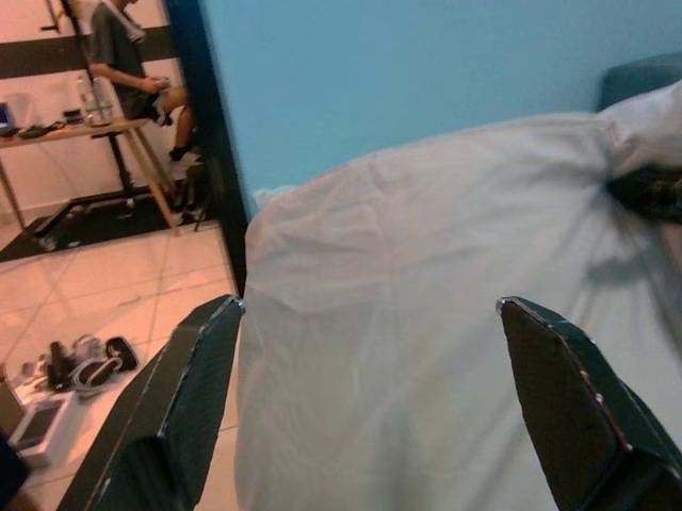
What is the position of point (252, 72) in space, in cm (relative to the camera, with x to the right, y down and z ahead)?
(-7.9, -15.5, 37.1)

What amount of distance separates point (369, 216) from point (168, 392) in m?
0.215

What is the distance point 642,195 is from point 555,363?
0.221m

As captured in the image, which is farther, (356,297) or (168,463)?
(356,297)

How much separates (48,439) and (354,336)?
128.3 cm

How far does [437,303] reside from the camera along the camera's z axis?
9.54 inches

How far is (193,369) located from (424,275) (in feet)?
0.616

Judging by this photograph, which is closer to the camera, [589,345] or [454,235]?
[589,345]

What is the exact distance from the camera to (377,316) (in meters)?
0.248

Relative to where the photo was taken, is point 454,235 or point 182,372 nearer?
point 182,372

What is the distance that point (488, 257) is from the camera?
0.820ft

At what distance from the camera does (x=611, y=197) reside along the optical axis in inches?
10.57

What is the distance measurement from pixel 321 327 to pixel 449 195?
0.112 meters

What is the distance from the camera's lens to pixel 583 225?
0.260 m

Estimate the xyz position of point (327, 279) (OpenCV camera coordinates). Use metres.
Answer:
(-0.010, 0.015, 0.268)

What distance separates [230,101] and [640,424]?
1.236ft

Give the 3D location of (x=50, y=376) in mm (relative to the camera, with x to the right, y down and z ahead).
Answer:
(-918, 380, 1354)

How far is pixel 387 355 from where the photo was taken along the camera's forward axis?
9.25 inches

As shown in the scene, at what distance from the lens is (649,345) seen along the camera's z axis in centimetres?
23.5

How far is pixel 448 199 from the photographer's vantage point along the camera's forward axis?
0.876 feet

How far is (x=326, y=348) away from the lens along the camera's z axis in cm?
24.8
